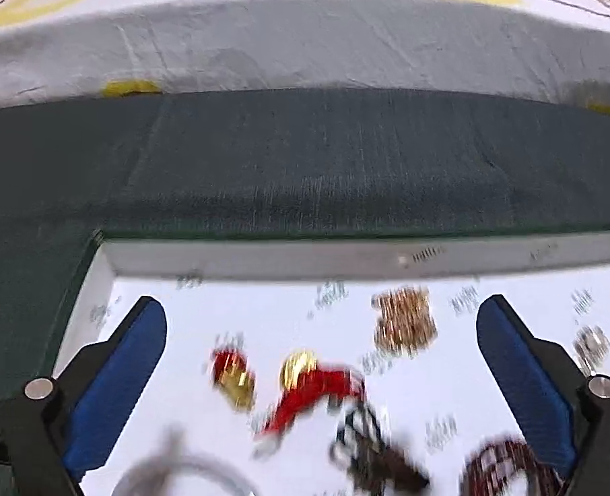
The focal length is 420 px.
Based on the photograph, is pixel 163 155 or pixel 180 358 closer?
pixel 180 358

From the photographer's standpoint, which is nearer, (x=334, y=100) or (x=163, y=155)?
(x=163, y=155)

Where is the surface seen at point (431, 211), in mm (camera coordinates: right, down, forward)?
(87, -24, 276)

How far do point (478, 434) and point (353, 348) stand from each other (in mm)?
74

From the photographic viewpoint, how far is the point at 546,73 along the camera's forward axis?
0.375 meters

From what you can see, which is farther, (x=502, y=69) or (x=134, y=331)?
(x=502, y=69)

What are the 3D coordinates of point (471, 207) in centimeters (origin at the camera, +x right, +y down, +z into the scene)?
(11.9, -2.7, 27.9)

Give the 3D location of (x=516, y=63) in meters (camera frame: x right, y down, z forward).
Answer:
(0.230, -0.193, 0.374)

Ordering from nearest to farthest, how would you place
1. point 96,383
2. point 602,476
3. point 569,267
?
1. point 602,476
2. point 96,383
3. point 569,267

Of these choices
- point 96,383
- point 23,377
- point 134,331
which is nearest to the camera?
point 96,383

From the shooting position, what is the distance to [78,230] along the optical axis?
0.822 feet

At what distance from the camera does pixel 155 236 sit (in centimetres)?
20.8

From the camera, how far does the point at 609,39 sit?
34.1cm

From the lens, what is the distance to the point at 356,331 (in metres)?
0.204

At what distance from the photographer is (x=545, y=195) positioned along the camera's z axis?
0.287 m

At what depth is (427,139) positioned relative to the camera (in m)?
0.335

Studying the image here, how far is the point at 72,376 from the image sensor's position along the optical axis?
8.1 cm

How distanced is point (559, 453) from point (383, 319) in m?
0.144

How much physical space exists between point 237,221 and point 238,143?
0.323 feet

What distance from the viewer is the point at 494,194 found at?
289 mm

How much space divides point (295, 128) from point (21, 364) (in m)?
0.279

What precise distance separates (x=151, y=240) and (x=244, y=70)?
26.7 centimetres

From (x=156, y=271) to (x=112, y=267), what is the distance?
2.7cm
